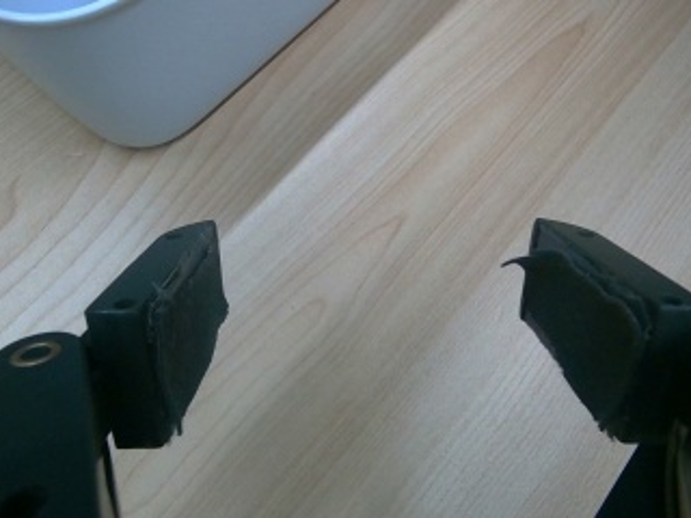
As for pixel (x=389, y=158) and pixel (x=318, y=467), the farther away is pixel (x=389, y=158).
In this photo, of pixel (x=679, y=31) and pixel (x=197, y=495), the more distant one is pixel (x=679, y=31).
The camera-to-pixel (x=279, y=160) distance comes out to 0.204 m.
